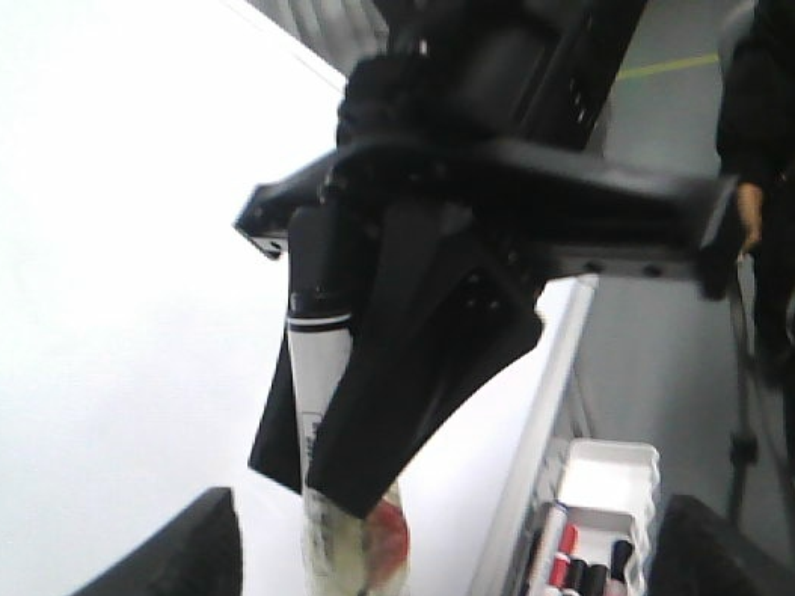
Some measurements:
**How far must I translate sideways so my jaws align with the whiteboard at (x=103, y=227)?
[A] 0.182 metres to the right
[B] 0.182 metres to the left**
B

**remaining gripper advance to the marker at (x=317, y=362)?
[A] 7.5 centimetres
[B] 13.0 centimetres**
A

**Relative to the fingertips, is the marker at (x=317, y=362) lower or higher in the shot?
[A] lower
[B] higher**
B

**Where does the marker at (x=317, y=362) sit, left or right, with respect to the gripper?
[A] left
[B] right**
A

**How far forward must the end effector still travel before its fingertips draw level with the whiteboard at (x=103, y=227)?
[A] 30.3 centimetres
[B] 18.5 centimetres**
A

